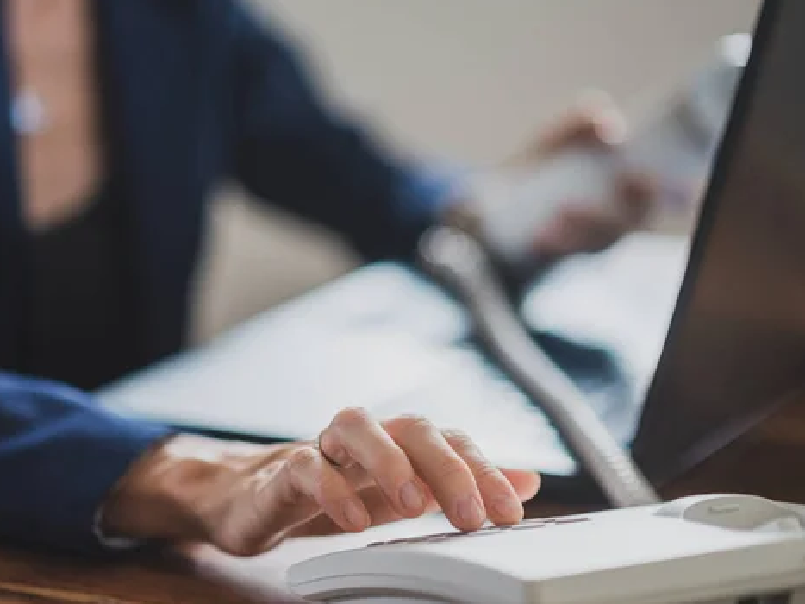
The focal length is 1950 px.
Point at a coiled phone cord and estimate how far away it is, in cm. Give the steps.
Location: (533, 364)
Endpoints: (430, 230), (640, 503)
Apparent size = √((640 - 430)² + (503 - 230)²) = 344 px
Physical size ≈ 19.0 cm
Distance from the camera = focal length · physical size / apparent size = 1950 · 19.0 / 344 = 107.7 cm
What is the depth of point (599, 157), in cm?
135.6
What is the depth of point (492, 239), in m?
1.353
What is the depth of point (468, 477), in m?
0.758
